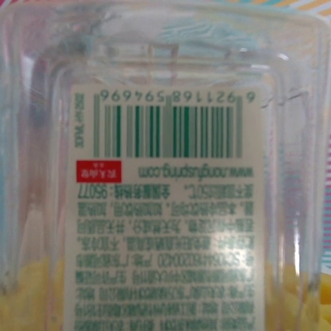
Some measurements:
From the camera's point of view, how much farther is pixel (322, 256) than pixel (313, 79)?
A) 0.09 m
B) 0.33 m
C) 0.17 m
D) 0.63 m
A) 0.09 m
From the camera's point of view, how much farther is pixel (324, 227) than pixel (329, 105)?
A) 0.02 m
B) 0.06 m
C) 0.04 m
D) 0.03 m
B) 0.06 m
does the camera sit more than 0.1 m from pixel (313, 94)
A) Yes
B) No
A) Yes
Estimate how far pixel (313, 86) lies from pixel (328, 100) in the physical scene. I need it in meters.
0.02 m
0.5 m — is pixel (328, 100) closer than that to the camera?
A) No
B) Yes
B) Yes
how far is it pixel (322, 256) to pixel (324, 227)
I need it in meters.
0.04 m
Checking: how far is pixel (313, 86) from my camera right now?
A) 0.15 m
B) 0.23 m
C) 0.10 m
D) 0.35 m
B) 0.23 m
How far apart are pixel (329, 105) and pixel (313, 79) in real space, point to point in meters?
0.03 m
